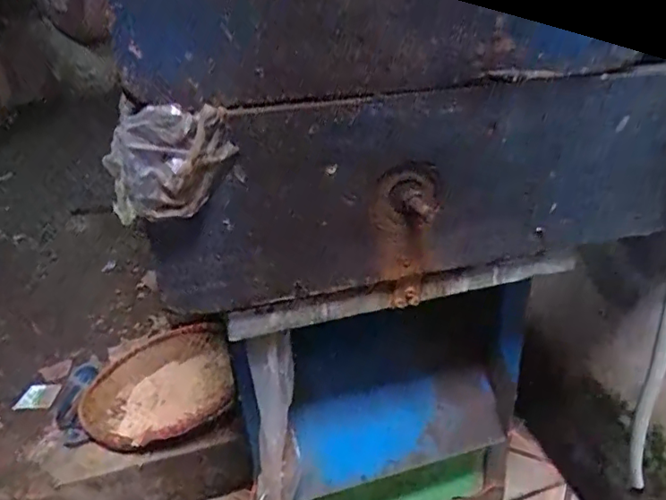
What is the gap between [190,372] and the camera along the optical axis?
3.895ft

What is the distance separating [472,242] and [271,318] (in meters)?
0.25

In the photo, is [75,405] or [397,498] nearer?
[397,498]

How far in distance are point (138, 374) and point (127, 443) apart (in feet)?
0.81

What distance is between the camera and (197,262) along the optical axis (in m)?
0.49

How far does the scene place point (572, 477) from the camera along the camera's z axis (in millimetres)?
1053

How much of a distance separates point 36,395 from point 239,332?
1016 mm

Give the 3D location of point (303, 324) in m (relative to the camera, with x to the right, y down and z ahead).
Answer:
(-0.031, 0.076, 0.559)

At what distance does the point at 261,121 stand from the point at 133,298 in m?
1.37

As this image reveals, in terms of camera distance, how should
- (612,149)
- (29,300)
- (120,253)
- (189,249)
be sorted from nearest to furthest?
(189,249) → (612,149) → (29,300) → (120,253)

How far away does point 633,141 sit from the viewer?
577 mm

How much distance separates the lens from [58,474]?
1.07 meters

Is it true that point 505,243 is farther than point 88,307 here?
No

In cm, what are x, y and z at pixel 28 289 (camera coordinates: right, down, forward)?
(-96.7, 12.6, 173.7)

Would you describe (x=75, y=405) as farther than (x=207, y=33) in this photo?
Yes

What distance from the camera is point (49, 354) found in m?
1.42

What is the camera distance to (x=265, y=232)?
49.2 centimetres

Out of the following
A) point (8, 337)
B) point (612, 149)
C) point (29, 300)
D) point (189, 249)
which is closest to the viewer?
point (189, 249)

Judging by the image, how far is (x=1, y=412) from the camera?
4.134 ft

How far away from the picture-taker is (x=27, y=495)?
102.6cm

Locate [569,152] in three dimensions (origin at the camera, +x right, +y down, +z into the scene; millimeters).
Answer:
(233, -96, 539)

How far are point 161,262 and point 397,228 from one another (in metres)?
0.22

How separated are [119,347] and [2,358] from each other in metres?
0.31
